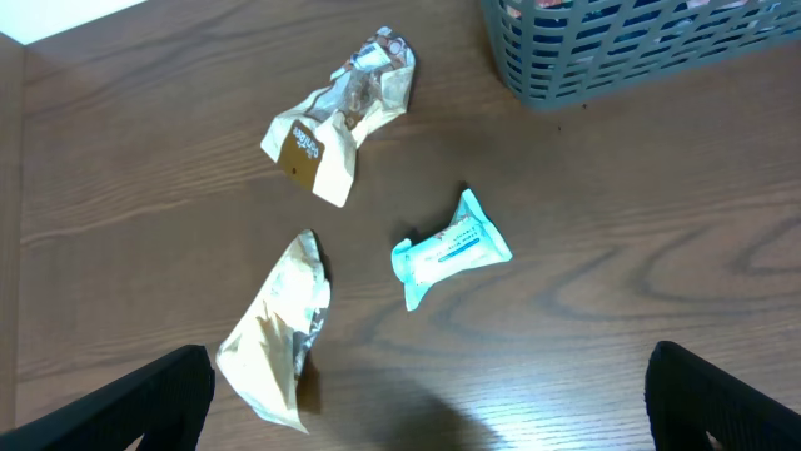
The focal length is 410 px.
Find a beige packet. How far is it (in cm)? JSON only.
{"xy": [268, 343], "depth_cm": 42.7}
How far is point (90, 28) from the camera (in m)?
0.644
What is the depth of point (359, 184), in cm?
49.7
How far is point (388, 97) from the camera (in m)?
0.471
